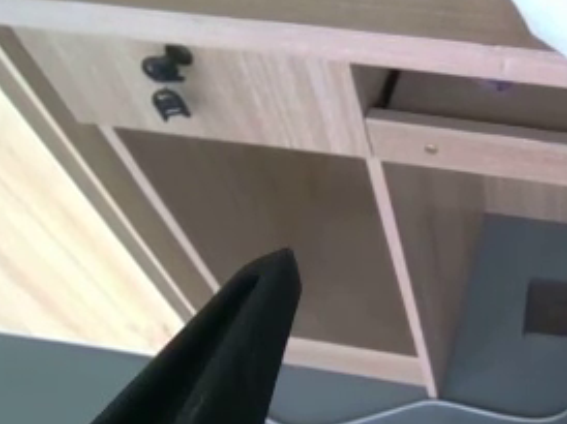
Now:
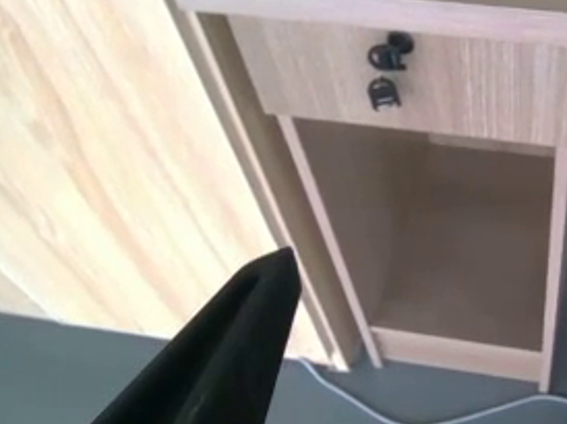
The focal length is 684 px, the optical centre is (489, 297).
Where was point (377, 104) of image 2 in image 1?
[167, 115]
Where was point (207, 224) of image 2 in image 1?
[55, 228]
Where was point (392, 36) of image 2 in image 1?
[168, 48]
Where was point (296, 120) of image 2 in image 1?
[117, 130]
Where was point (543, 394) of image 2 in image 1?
[432, 398]
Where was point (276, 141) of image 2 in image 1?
[103, 149]
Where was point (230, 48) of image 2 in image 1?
[26, 59]
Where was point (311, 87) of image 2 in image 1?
[111, 97]
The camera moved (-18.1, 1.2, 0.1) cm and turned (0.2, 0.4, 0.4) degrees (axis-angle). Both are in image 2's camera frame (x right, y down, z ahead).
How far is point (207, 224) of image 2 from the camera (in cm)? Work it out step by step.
In image 1: (55, 228)
Lens distortion: small
Without the rotation = (55, 228) rotated by (-0.2, -0.4, -0.4) degrees = (48, 233)
Parallax in x = 48 − 207 = -159 px
Pixels from centre = 48 − 489 = -441 px
Depth = (focal length × move right − pixels from centre × move ahead) ÷ parallax = (684 × (-18.1) − (-441) × 0.1) ÷ (-159) = (-12380.4 − (-44.1)) ÷ (-159) = -12336.3 ÷ (-159) = 77.6 cm
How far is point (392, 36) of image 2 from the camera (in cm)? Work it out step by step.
In image 1: (168, 48)
Lens distortion: small
Without the rotation = (168, 48) rotated by (-0.2, -0.4, -0.4) degrees = (161, 52)
Parallax in x = 161 − 392 = -231 px
Pixels from centre = 161 − 489 = -328 px
Depth = (focal length × move right − pixels from centre × move ahead) ÷ parallax = (684 × (-18.1) − (-328) × 0.1) ÷ (-231) = (-12380.4 − (-32.8)) ÷ (-231) = -12347.6 ÷ (-231) = 53.5 cm
